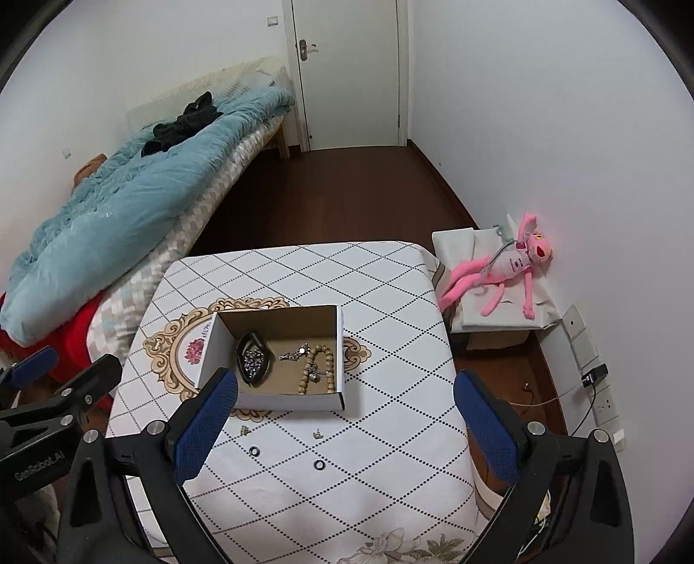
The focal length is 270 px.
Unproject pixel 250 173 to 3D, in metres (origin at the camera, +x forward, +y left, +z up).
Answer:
(1.879, 0.755, 0.967)

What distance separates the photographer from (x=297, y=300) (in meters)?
0.443

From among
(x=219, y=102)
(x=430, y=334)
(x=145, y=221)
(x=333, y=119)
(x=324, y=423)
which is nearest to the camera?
(x=324, y=423)

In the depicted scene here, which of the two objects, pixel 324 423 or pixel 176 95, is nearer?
pixel 324 423

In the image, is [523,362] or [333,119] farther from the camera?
[333,119]

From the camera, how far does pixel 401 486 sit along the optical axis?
0.249 meters

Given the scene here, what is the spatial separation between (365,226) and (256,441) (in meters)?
1.170

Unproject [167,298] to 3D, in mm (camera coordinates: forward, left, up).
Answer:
(464, 366, -7)

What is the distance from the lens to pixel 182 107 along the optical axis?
1421mm

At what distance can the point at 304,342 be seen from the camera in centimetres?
38.6

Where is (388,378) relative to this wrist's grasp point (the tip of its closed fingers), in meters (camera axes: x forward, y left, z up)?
(0.214, -0.057, -0.076)

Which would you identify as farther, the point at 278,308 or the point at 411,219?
the point at 411,219

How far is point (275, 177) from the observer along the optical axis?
1.780m

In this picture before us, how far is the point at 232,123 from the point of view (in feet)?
3.287

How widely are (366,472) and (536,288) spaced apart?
732 mm

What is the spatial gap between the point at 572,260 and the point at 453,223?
83.1cm

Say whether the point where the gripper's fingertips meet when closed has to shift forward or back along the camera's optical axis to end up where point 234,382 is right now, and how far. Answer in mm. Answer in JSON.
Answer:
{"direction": "back", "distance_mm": 28}

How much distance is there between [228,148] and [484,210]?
1.145m

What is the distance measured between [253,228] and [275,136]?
103.5 centimetres

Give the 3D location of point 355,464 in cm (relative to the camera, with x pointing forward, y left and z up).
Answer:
(27.3, -1.3, -20.2)

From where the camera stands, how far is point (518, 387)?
0.709 meters

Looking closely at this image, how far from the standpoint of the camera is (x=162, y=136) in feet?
3.511

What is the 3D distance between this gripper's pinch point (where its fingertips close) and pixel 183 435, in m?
0.084

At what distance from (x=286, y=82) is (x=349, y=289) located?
6.477 feet

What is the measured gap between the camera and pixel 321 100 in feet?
5.674

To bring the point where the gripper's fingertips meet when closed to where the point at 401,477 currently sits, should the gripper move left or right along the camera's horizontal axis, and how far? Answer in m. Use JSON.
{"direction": "right", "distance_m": 0.065}

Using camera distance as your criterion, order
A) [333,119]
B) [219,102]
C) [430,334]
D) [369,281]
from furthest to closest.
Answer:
[333,119], [219,102], [369,281], [430,334]
